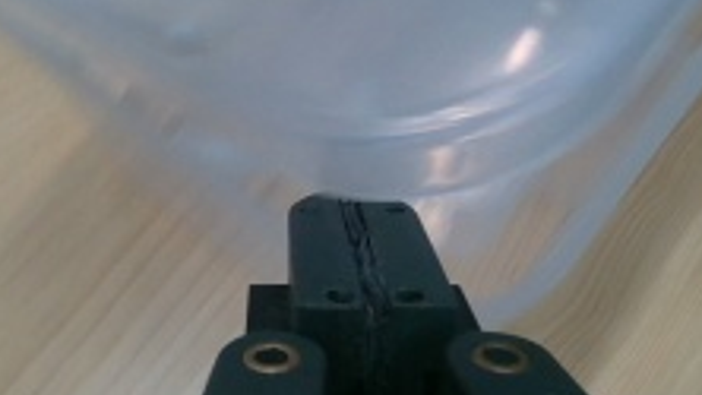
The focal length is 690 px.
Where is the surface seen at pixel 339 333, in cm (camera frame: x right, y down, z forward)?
(-0.2, 1.6, 8.2)

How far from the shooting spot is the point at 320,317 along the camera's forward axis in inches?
3.22

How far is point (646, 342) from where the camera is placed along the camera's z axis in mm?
246

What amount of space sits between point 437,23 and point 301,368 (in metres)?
0.258

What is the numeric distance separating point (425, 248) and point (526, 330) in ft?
0.541

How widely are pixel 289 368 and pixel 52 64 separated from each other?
276 millimetres

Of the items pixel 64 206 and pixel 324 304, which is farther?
pixel 64 206

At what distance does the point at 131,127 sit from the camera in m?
0.287

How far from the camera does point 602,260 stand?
0.259 meters

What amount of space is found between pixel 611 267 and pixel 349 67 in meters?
0.133

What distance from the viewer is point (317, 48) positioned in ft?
1.008

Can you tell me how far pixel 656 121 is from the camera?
284mm

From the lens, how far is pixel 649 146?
0.916 feet

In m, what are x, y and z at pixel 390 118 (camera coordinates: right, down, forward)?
(0.015, -0.033, 0.291)

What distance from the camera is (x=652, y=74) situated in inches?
11.53

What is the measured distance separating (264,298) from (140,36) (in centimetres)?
25.1

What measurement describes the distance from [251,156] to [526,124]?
11.3 cm

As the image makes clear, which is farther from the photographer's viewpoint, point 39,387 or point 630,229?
point 630,229

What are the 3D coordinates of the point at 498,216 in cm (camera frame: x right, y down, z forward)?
(5.5, 0.7, 26.8)

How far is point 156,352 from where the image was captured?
245 mm

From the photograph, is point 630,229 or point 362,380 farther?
point 630,229

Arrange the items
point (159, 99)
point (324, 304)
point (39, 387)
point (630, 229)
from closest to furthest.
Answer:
1. point (324, 304)
2. point (39, 387)
3. point (630, 229)
4. point (159, 99)

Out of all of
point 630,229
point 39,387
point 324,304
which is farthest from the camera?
point 630,229
